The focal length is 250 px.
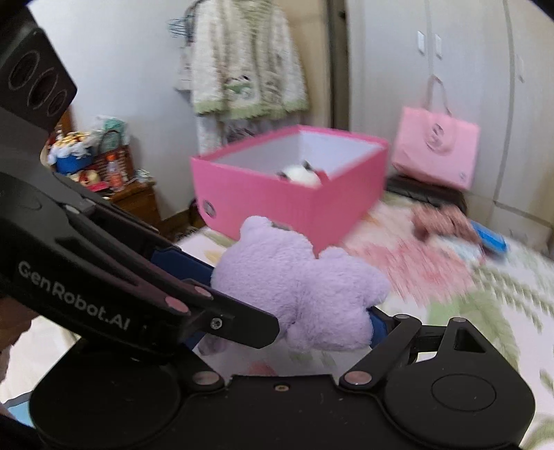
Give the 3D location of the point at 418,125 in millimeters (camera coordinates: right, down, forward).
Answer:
(515, -448, 789)

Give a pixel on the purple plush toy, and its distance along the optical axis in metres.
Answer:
[298,284], 0.127 metres

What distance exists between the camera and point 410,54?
0.70 metres

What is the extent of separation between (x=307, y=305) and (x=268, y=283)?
0.02 meters

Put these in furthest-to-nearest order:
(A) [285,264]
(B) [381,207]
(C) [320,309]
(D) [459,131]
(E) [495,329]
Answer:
(D) [459,131] > (B) [381,207] > (E) [495,329] > (A) [285,264] > (C) [320,309]

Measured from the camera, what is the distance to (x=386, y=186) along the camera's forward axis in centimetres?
87.9

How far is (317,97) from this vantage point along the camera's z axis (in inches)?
44.98

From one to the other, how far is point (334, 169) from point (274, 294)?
44.3 cm

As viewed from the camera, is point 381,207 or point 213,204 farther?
point 381,207

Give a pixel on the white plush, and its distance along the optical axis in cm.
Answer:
[301,175], 37.5 cm

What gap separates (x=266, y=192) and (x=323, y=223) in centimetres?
7.0

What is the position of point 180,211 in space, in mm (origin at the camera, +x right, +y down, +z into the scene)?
(-682, -236, 1657)

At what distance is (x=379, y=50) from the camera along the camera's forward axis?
30.13 inches

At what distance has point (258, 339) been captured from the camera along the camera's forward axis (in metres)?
0.11

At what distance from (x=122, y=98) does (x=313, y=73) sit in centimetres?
104.3

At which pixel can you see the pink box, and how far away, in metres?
[294,201], 0.255 metres

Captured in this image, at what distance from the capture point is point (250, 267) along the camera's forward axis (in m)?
0.14

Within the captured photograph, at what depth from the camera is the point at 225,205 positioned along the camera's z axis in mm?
333

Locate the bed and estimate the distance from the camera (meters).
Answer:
[485,305], 0.235 meters

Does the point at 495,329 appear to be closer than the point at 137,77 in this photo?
Yes

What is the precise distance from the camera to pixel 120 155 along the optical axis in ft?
3.50
